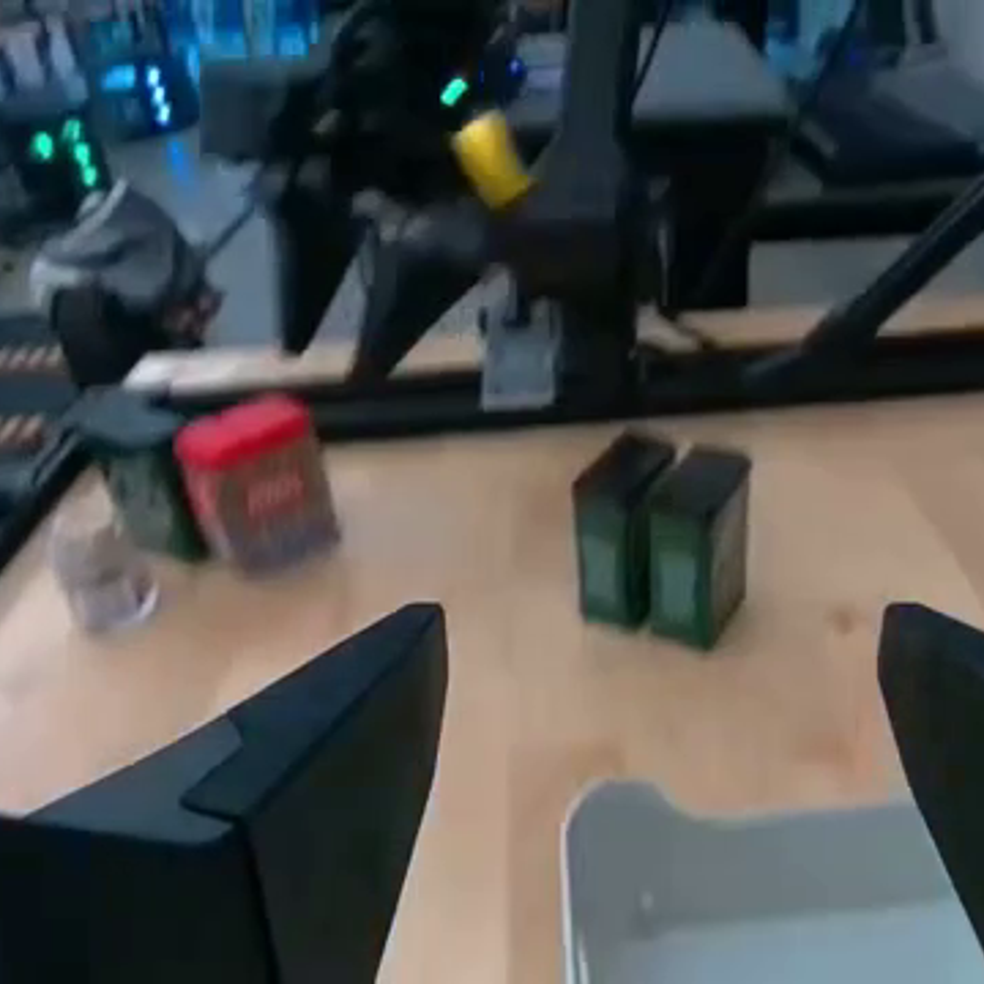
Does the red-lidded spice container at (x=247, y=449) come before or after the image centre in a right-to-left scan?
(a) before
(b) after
b
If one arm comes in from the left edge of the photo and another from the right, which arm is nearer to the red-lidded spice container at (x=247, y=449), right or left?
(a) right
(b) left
b
